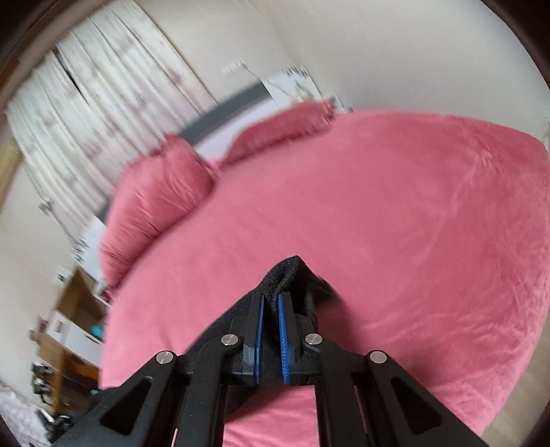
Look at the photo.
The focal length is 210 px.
<question>Compute the depth of the spot at pixel (192, 203) in camera coordinates. In meters, please. Number only.</question>
<answer>0.977</answer>
<question>Am I right that the spot at pixel (171, 132) is closer to the camera than the spot at pixel (404, 106), or not? Return a boolean.</question>
<answer>false</answer>
<question>What is the depth value of the spot at pixel (185, 137) (meters)? Number only.</question>
<answer>1.506</answer>
<question>Tell me how far into the scene the spot at pixel (418, 161) sits, measured from the camera. In meters, please. Number only.</question>
<answer>0.424</answer>
<question>From where this photo was taken, how far away is the spot at pixel (327, 76) (meters)? Number only.</question>
<answer>1.496</answer>
<question>Tell me how far into the scene the spot at pixel (169, 300) sits, measured from the camera. In meters, please. Number only.</question>
<answer>0.551</answer>
